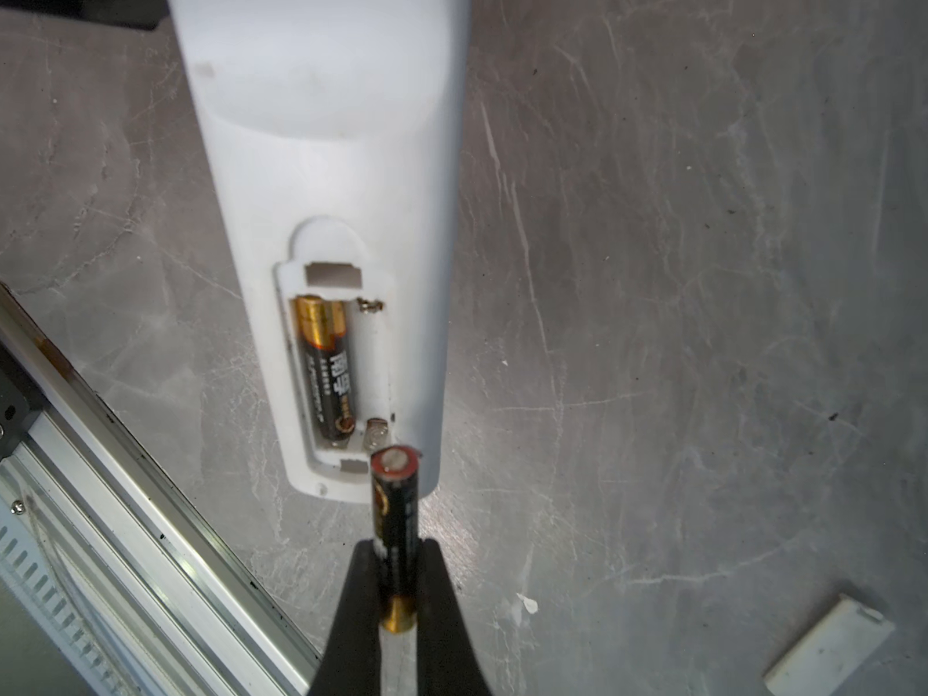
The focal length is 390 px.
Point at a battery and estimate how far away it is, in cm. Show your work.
Pixel: (395, 460)
Endpoints: (395, 445), (395, 633)
Span in the image = 633 - 445 = 188 px
Real span ~ 4.0 cm
Distance = focal length * real span / span in the image = 390 * 4.0 / 188 = 8.3 cm
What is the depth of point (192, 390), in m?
0.243
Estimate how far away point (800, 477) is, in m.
0.190
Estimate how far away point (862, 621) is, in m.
0.183
